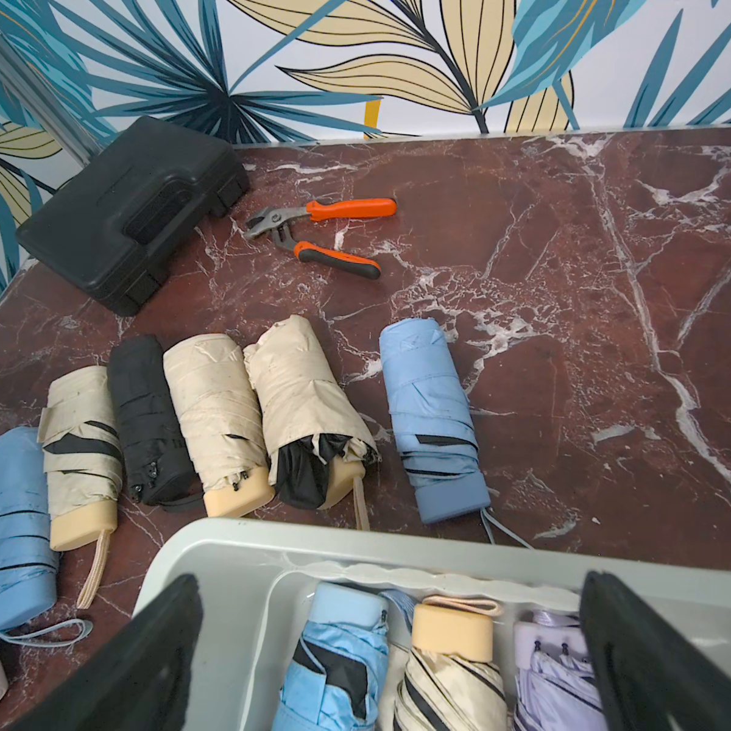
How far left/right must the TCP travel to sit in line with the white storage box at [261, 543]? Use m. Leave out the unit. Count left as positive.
+0.064

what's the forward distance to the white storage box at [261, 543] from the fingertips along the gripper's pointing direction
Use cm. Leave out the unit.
7.6

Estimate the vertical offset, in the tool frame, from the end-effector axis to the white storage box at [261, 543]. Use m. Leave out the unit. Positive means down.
+0.073

